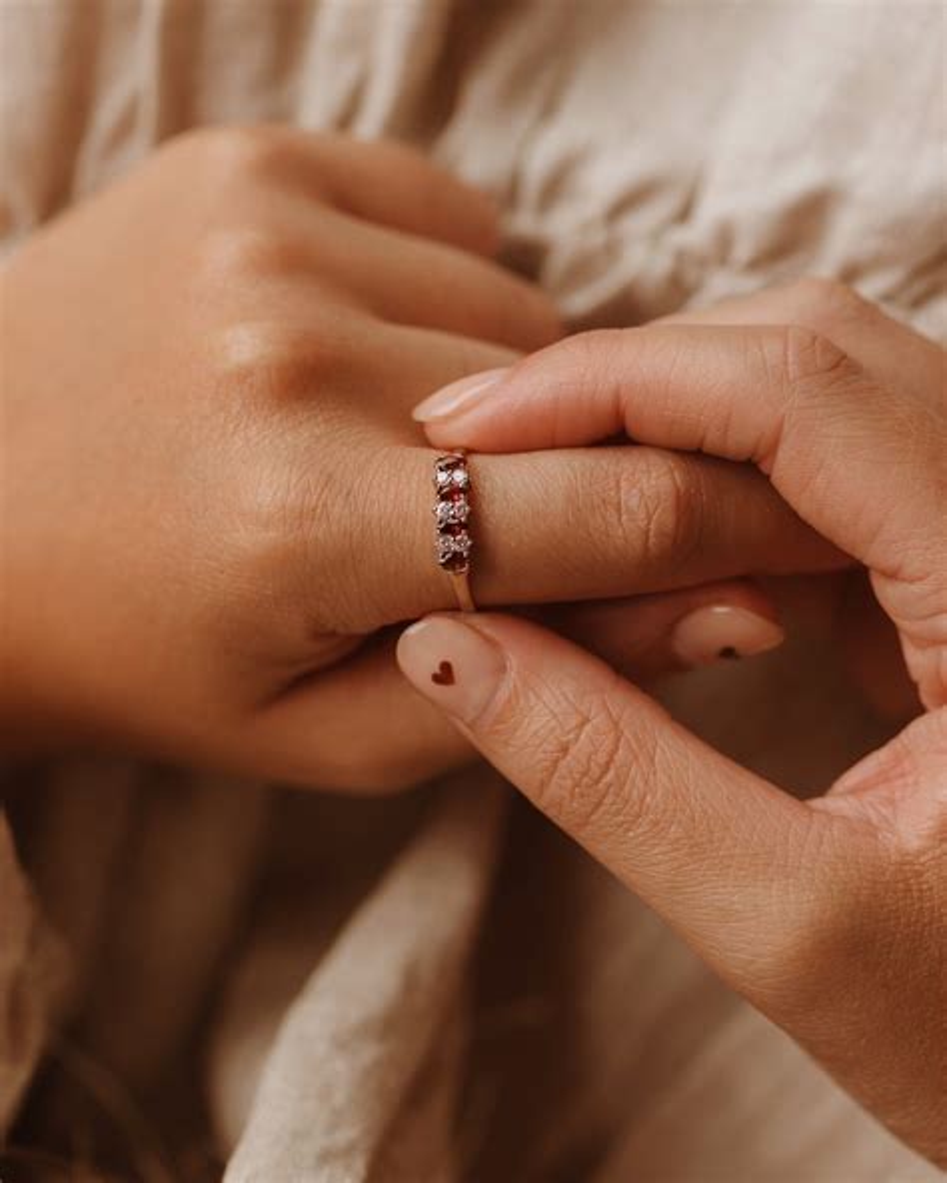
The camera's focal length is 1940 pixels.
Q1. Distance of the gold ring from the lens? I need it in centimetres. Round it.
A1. About 23 centimeters

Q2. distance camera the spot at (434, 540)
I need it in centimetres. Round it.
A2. About 23 centimeters

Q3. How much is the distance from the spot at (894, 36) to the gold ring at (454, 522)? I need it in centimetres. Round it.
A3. About 9 centimeters

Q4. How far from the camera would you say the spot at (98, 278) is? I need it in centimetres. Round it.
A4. About 26 centimeters

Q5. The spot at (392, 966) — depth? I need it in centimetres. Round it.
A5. About 26 centimeters

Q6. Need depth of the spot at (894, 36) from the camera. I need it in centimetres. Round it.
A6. About 26 centimeters

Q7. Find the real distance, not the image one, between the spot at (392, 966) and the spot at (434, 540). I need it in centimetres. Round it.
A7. About 6 centimeters

